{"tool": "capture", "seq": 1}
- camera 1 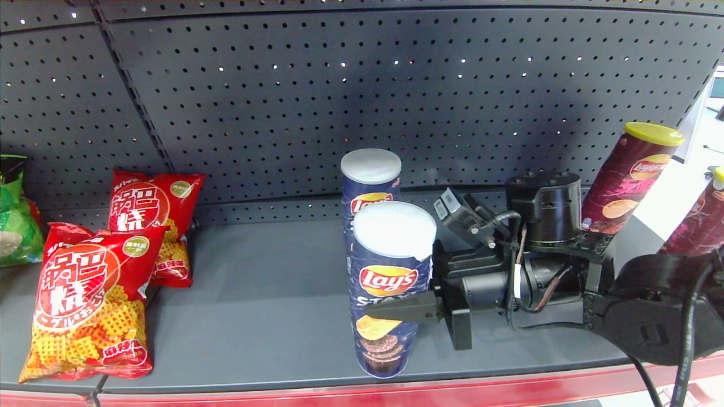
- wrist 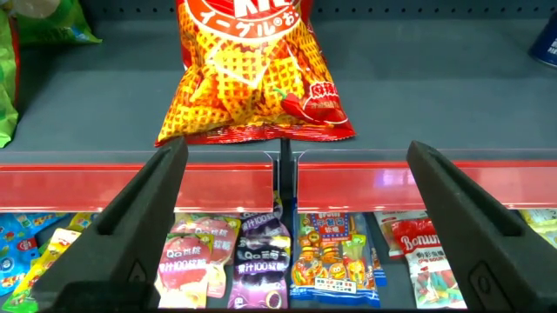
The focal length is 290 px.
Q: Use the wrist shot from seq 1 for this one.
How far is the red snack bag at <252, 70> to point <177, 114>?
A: 65 mm
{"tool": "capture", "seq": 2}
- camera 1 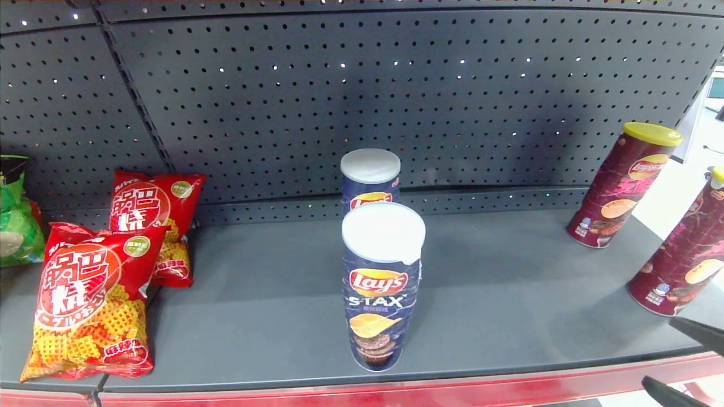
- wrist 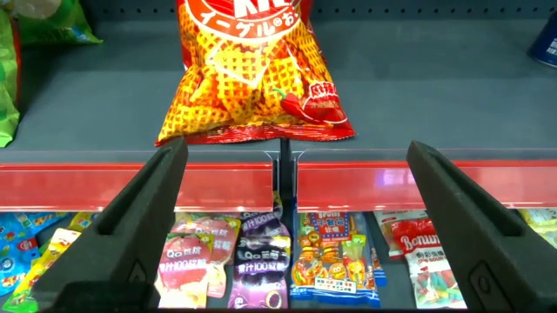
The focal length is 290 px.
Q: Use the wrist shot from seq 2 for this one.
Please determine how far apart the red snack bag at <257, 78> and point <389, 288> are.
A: 546 mm
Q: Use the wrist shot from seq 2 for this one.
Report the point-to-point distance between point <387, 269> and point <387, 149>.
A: 467 mm
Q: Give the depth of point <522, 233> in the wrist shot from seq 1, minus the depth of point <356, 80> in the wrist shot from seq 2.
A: -223 mm
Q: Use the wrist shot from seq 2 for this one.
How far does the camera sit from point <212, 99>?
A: 199 mm
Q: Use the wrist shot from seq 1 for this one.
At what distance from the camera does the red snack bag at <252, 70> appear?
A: 194 mm
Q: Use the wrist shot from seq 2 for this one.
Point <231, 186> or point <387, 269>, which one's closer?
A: point <231, 186>
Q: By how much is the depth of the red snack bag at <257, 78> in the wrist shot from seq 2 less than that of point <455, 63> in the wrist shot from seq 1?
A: 135 mm
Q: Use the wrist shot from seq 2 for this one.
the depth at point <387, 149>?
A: 220 mm
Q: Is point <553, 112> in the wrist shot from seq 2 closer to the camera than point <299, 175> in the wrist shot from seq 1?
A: no
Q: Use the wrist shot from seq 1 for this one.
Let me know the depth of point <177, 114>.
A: 208 mm
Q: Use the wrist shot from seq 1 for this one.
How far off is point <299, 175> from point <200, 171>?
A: 77 mm
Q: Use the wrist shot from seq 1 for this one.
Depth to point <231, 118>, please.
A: 209 mm
